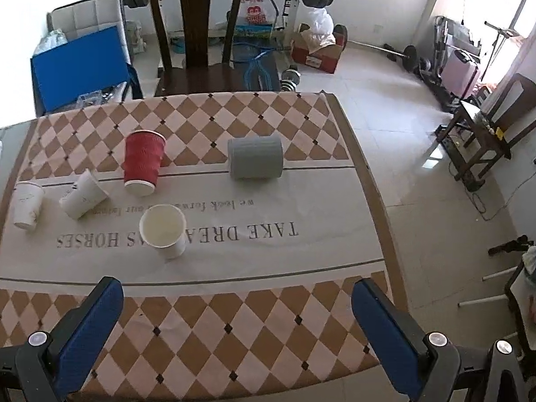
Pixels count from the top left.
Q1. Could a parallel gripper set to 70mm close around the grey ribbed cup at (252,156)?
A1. no

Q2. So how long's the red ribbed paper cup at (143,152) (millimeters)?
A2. approximately 132mm

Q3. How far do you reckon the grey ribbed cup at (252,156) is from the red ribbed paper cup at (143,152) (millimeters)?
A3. approximately 211mm

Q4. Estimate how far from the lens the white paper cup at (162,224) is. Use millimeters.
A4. approximately 430mm

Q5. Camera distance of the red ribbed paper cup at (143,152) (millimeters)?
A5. approximately 509mm

